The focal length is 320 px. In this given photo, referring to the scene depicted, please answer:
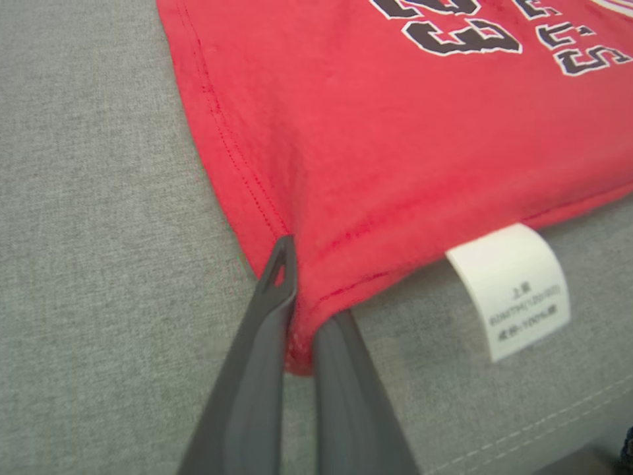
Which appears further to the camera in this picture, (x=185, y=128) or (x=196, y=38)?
(x=196, y=38)

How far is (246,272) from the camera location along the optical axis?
0.122 m

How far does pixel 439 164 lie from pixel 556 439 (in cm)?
11.1

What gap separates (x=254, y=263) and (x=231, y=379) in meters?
0.060

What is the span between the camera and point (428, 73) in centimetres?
18.1

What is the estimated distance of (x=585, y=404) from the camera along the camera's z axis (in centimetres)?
12.6

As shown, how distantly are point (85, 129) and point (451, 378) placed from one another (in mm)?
186

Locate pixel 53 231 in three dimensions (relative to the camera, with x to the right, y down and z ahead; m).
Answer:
(-0.102, -0.002, 0.115)

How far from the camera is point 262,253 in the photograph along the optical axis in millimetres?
117

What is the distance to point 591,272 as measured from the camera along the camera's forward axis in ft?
0.483

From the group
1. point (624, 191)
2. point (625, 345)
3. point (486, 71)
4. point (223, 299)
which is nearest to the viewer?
point (223, 299)

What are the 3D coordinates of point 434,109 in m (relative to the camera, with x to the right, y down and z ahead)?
(0.060, -0.065, 0.166)

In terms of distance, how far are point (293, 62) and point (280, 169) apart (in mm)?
75

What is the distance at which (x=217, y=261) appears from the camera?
12.1cm

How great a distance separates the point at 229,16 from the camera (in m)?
0.187

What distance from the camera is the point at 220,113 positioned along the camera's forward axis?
150mm

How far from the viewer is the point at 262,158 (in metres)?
0.138

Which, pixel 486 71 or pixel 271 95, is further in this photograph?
pixel 486 71

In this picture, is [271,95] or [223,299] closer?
[223,299]

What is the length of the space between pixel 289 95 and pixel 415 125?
0.205 ft

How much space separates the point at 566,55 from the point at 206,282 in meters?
0.260

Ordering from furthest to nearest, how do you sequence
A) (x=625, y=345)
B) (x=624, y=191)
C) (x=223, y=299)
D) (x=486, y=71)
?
(x=486, y=71) > (x=624, y=191) > (x=625, y=345) > (x=223, y=299)

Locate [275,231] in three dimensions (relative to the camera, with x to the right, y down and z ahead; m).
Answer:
(-0.015, -0.002, 0.120)
